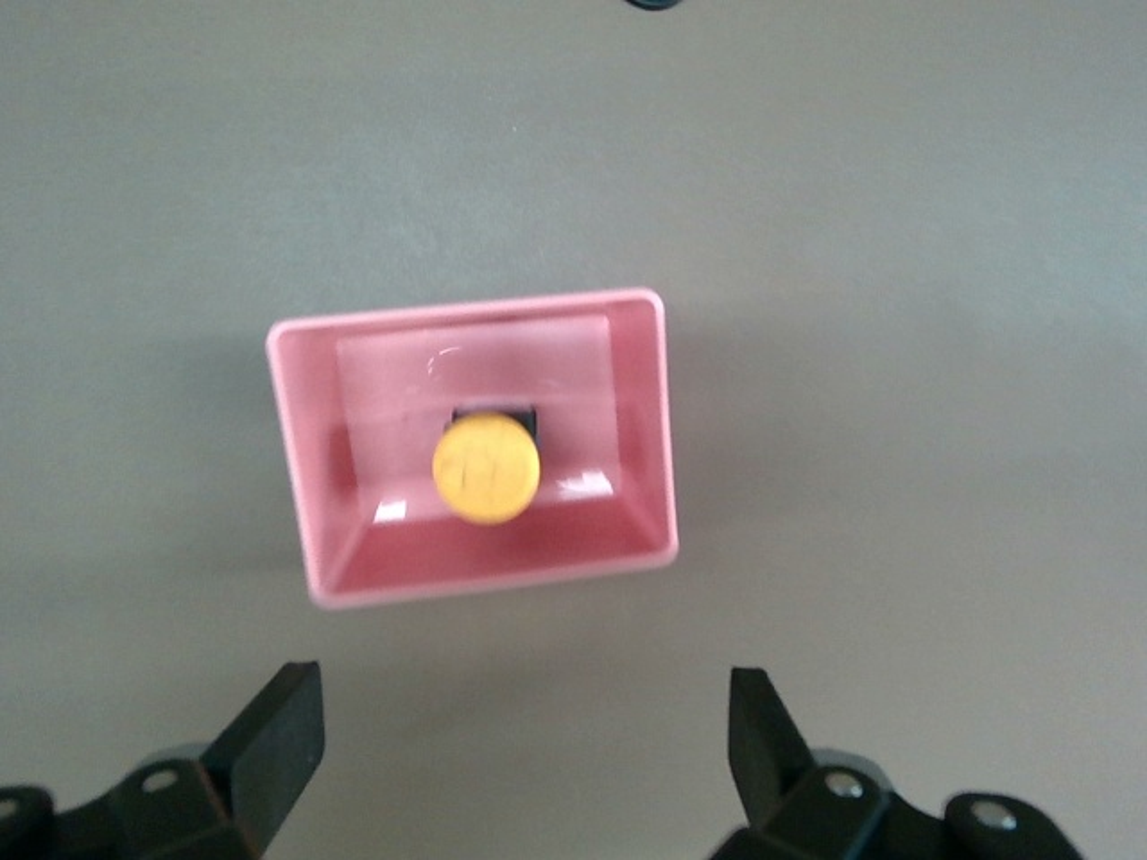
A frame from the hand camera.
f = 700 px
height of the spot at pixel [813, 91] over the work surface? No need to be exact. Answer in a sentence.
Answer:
Measured up from the work surface, the spot at pixel [813, 91] is at 0 cm.
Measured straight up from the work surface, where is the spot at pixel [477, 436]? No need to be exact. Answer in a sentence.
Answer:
Relative to the work surface, the height of the spot at pixel [477, 436] is 8 cm.
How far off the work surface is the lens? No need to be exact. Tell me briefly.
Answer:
The lens's height over the work surface is 33 cm.
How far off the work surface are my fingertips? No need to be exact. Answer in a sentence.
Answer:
To bring its tips level with the work surface, the hand must descend 17 cm.
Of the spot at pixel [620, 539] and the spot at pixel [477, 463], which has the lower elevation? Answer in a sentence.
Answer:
Of the spot at pixel [620, 539] and the spot at pixel [477, 463], the spot at pixel [620, 539] is lower.
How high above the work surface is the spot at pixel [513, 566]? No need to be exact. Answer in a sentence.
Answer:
Relative to the work surface, the height of the spot at pixel [513, 566] is 5 cm.
